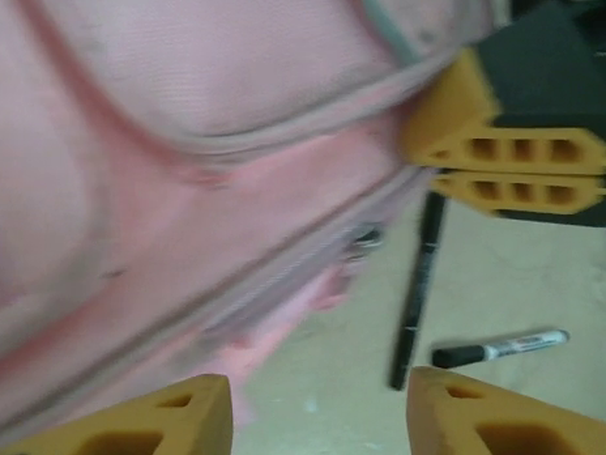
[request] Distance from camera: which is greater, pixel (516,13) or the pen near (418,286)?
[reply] the pen near (418,286)
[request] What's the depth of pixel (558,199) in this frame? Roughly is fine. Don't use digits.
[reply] one hundred sixty-eight millimetres
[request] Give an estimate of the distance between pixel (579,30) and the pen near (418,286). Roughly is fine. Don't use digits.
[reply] one hundred eighty-nine millimetres
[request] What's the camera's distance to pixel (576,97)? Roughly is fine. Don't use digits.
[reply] one hundred thirty-nine millimetres
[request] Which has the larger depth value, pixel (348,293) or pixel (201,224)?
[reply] pixel (348,293)
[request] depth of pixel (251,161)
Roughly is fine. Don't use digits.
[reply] one hundred sixty-five millimetres
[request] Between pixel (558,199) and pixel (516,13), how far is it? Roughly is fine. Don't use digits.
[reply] one hundred eight millimetres
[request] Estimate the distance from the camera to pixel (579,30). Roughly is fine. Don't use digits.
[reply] one hundred fifty-two millimetres
